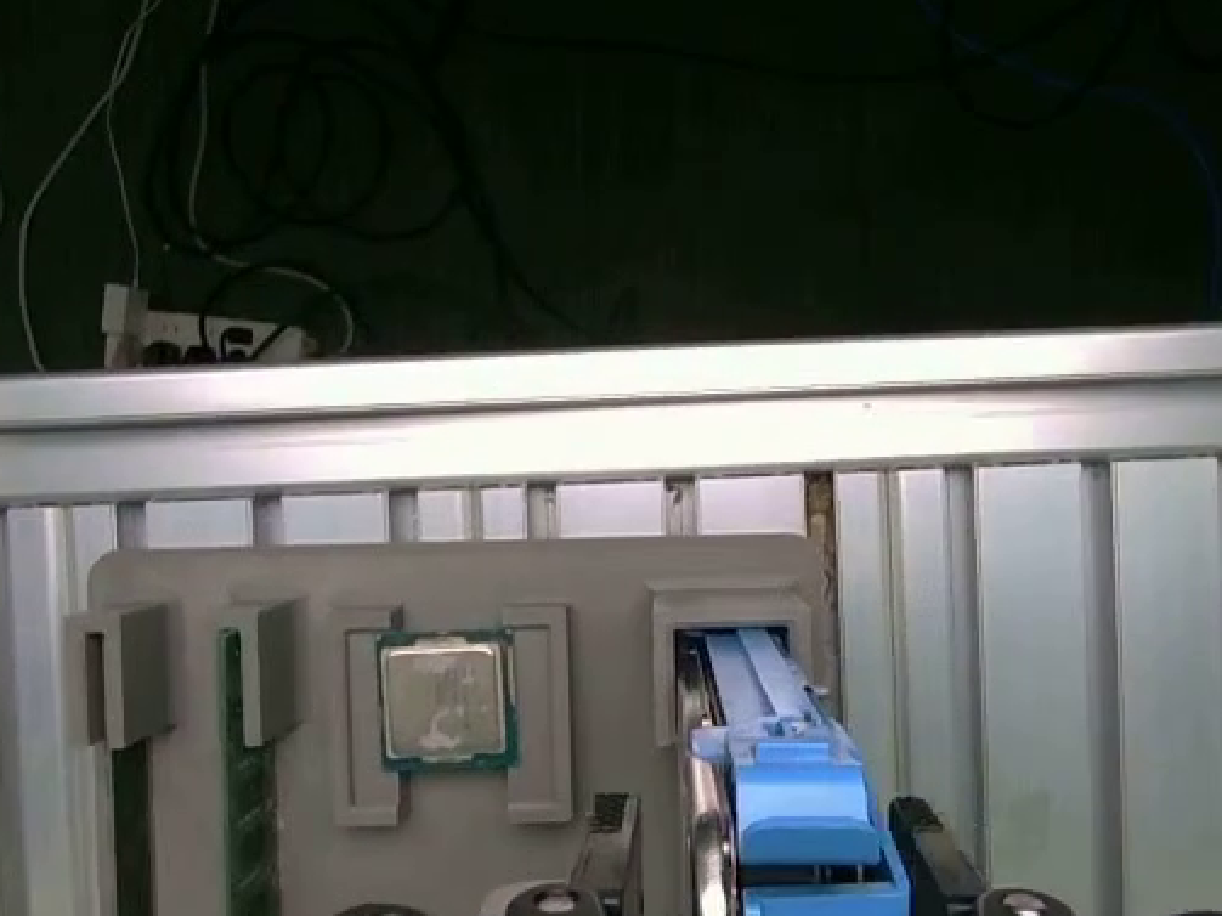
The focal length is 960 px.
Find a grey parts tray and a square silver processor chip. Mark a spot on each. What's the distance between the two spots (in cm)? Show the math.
Grey parts tray: pixel (589, 613), depth ≈ 26.7 cm
Square silver processor chip: pixel (448, 715), depth ≈ 25.6 cm
Gap in the image plane ≈ 4.5 cm
Depth gap = 26.7 − 25.6 = 1.1 cm
Straight-line distance = √(gap in the image plane² + depth gap²) = √(4.5² + 1.1²) = 4.6 cm
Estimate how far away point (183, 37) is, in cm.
110.5
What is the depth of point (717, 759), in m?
0.14
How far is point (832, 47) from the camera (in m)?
1.10
